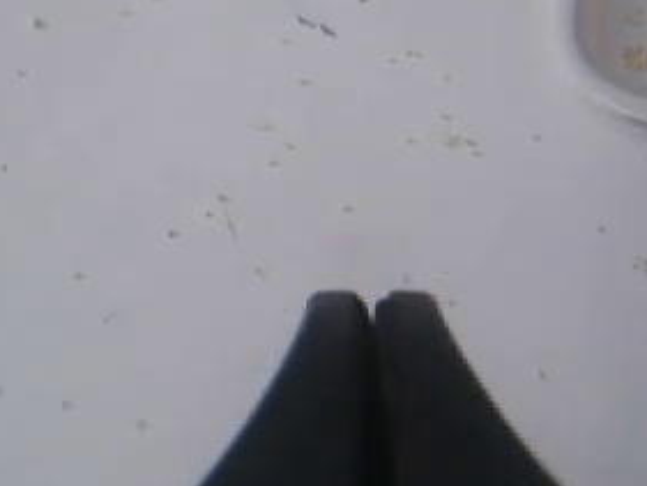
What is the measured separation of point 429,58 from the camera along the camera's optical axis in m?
0.307

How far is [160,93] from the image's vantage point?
1.026ft

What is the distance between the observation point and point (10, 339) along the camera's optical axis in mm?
275

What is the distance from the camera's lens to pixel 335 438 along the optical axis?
3.53 inches

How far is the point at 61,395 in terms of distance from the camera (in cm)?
26.6

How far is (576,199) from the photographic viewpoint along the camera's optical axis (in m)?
0.276

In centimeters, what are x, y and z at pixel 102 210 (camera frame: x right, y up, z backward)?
(-5.6, 0.8, -29.3)

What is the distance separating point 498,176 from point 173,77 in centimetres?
9.7

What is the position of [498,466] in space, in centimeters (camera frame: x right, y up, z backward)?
(1.3, -1.6, -8.6)

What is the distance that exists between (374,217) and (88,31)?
0.365ft

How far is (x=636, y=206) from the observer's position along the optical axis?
0.895 ft

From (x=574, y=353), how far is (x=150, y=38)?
0.499 feet

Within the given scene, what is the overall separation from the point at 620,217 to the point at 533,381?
0.048 m

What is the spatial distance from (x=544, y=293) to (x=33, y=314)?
0.121 meters

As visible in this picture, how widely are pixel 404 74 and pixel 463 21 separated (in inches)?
1.00

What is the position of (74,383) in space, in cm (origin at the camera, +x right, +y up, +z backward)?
(-5.6, -3.1, -26.6)

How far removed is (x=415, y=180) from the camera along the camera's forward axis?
285 millimetres

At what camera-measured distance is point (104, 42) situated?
32.7 centimetres
